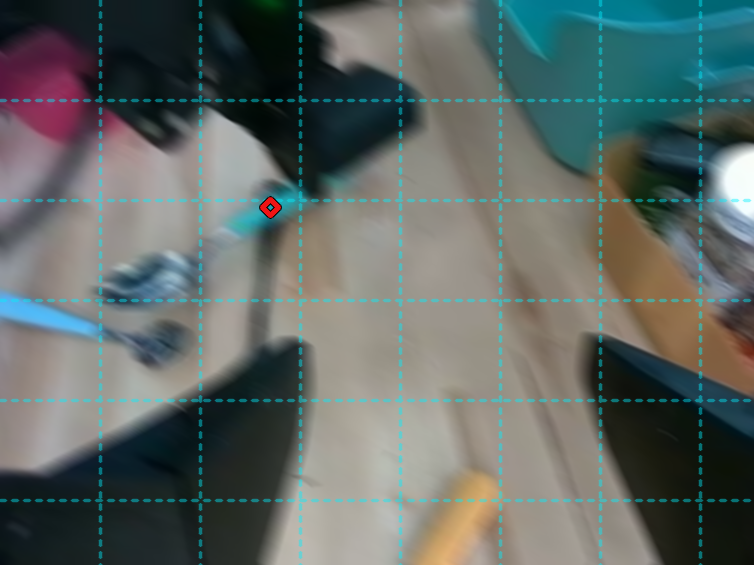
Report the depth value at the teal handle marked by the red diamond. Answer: around 326 mm
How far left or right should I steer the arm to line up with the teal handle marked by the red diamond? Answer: left by 100 mm
